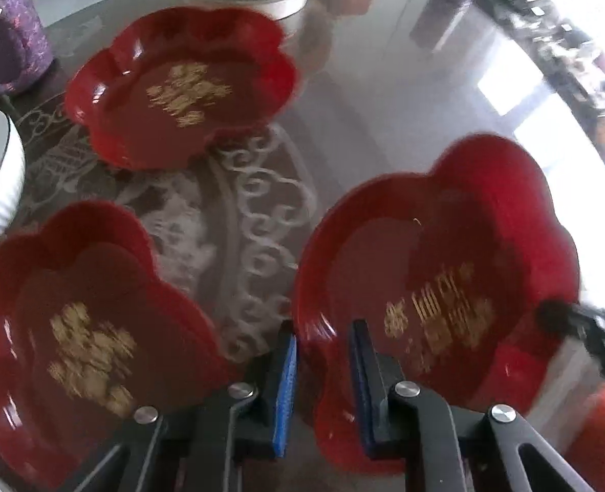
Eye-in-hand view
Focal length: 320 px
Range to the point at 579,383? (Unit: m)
Its depth is about 0.21 metres.
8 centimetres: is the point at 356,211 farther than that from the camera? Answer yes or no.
yes
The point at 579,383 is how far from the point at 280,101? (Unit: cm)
Estimated: 39 centimetres.
